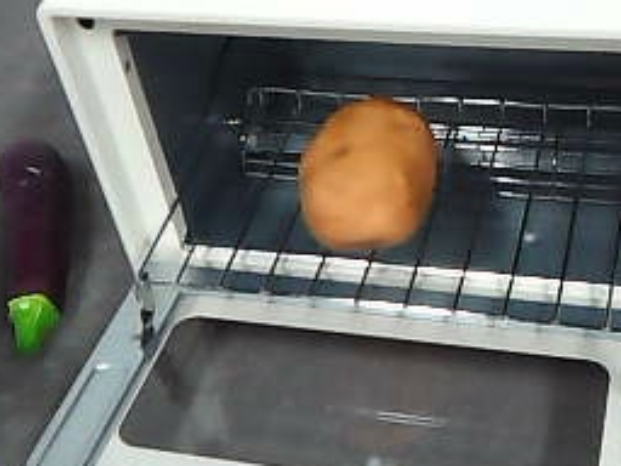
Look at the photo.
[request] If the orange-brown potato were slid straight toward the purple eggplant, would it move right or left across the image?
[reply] Left.
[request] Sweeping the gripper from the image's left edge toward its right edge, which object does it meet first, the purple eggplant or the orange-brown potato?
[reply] The purple eggplant.
